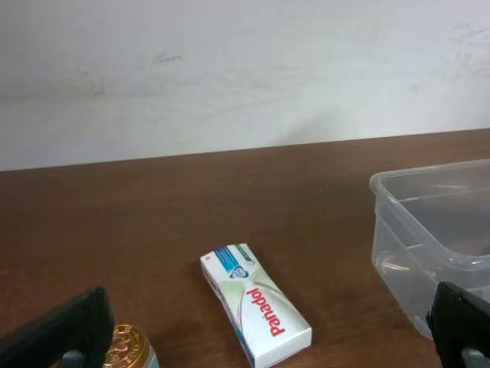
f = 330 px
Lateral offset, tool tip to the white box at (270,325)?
3 mm left
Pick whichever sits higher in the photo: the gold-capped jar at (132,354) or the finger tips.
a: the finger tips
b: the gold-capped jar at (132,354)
a: the finger tips
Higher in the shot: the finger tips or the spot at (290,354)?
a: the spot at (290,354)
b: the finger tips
b: the finger tips
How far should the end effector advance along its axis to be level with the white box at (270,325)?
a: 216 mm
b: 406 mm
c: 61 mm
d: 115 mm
d: 115 mm
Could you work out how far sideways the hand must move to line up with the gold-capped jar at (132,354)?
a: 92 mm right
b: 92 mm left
b: 92 mm left
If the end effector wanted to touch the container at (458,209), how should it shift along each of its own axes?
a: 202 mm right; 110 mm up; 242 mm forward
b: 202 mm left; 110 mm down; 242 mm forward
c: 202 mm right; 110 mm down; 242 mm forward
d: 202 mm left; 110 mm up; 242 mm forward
c: 202 mm right; 110 mm down; 242 mm forward
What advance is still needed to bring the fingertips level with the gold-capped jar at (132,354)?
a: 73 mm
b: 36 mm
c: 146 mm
a: 73 mm
